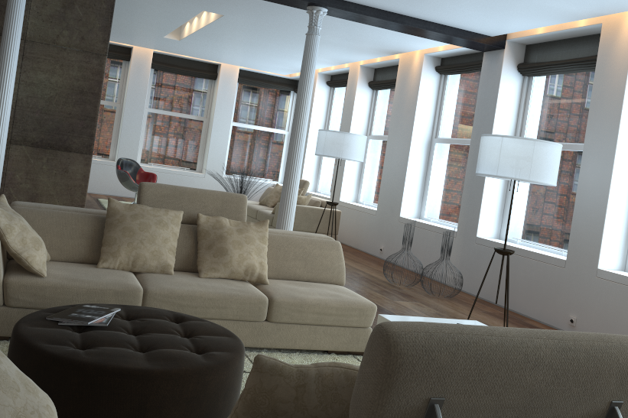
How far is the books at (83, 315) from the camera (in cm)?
322.5
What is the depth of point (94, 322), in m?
3.204
